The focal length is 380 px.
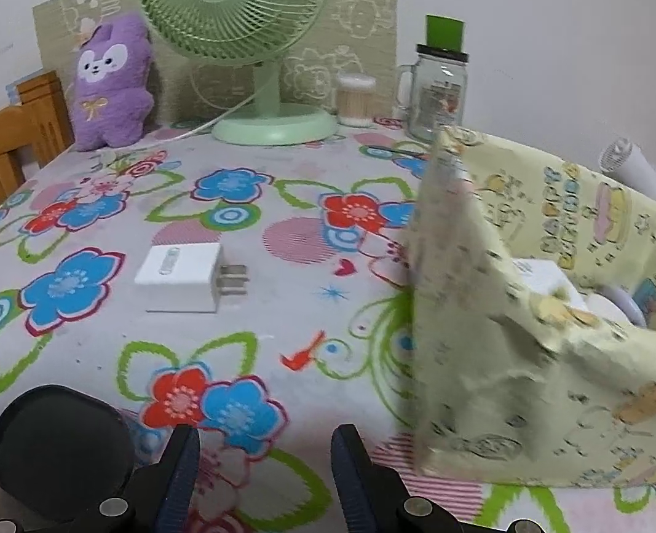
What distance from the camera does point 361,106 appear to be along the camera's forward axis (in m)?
0.530

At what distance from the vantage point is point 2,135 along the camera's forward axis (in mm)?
479

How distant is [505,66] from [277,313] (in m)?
0.635

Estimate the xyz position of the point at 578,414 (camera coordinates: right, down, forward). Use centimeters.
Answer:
(7.7, 3.8, 8.8)

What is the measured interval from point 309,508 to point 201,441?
0.055 meters

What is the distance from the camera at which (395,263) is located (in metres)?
0.260

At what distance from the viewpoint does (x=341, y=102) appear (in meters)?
0.535

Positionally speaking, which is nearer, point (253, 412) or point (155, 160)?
point (253, 412)

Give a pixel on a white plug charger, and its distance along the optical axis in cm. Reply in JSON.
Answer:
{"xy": [184, 278], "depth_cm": 19.6}

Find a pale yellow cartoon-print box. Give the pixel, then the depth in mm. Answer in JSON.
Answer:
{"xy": [544, 385], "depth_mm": 83}

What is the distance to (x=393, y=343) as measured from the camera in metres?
0.199

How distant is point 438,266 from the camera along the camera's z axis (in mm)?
140

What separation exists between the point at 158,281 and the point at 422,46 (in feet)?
1.493

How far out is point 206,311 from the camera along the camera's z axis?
20.9cm

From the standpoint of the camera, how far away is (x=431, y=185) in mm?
178

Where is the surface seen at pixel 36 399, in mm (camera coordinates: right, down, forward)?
(-125, 53, 121)

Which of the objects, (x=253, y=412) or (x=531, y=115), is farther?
(x=531, y=115)

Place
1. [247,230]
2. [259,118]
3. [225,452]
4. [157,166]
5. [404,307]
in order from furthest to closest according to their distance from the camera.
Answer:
[259,118] → [157,166] → [247,230] → [404,307] → [225,452]
